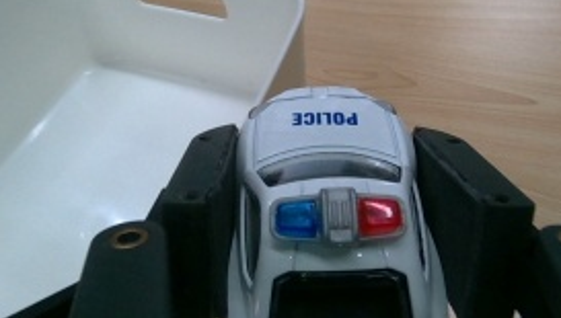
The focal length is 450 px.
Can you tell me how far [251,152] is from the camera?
0.090m

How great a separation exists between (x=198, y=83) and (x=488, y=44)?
0.199m

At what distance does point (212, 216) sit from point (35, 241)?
231 mm

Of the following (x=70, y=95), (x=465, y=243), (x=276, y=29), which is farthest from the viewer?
(x=70, y=95)

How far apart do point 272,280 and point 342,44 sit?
26.2 cm

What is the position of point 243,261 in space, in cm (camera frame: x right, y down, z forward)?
(-0.7, 1.9, 8.4)

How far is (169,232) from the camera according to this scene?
0.073 m

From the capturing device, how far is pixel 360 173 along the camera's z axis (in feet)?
0.278

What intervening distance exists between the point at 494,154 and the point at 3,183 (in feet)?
0.983

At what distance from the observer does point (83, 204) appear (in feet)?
0.884

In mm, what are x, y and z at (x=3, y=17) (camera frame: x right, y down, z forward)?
(-171, -87, 272)

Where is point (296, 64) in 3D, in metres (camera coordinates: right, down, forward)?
(0.008, -0.045, 0.211)

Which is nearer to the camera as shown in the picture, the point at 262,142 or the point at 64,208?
the point at 262,142

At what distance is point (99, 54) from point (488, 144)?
10.72 inches

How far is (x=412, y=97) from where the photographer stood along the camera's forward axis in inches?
11.03

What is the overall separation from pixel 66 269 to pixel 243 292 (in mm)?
202

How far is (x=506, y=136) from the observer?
0.255 metres

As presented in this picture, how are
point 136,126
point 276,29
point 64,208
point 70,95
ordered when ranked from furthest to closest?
point 70,95, point 136,126, point 64,208, point 276,29

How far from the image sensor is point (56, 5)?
0.294m

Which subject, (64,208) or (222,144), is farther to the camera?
(64,208)

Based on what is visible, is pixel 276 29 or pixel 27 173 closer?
pixel 276 29

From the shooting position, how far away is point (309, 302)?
0.257 feet

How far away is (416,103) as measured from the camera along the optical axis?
10.90 inches
